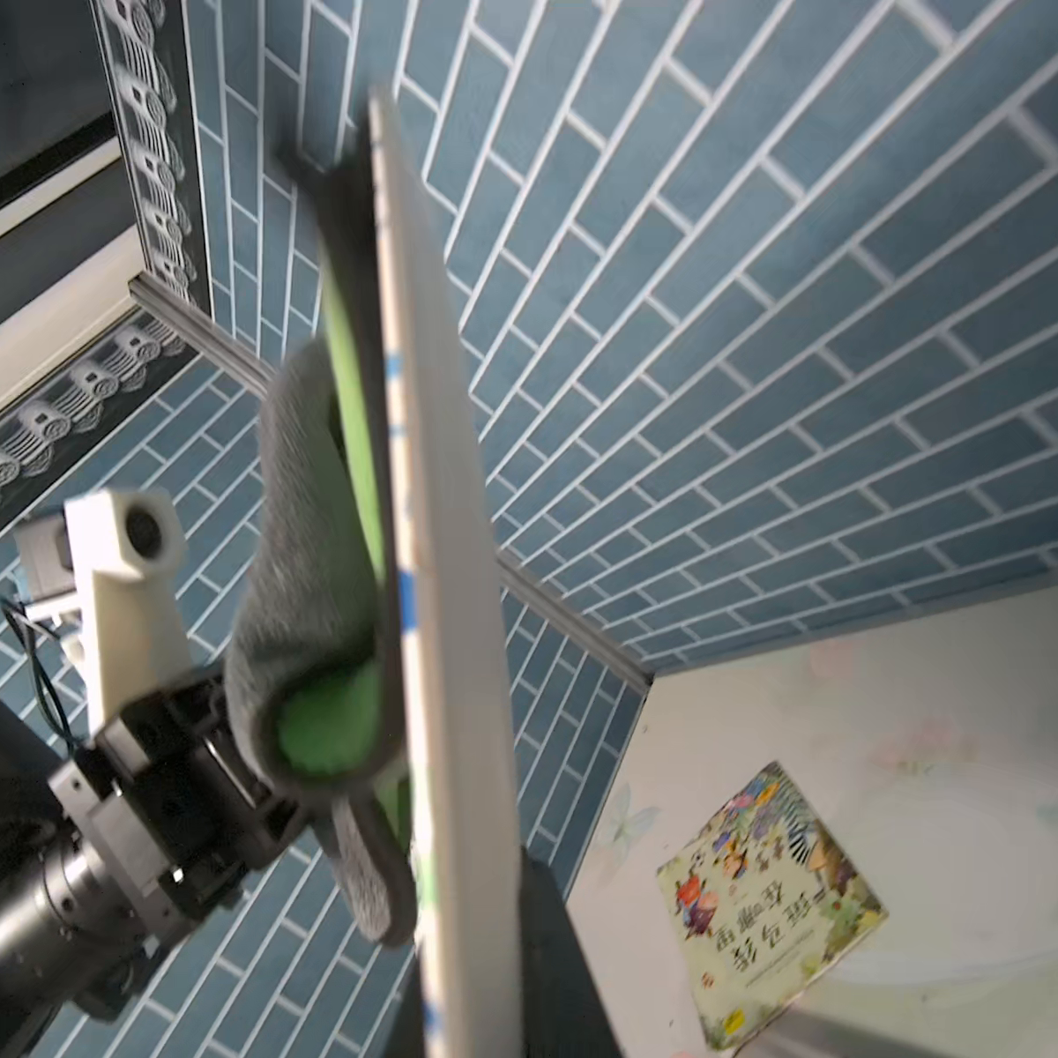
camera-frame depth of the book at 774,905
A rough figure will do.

20 in

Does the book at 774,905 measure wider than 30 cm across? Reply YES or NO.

NO

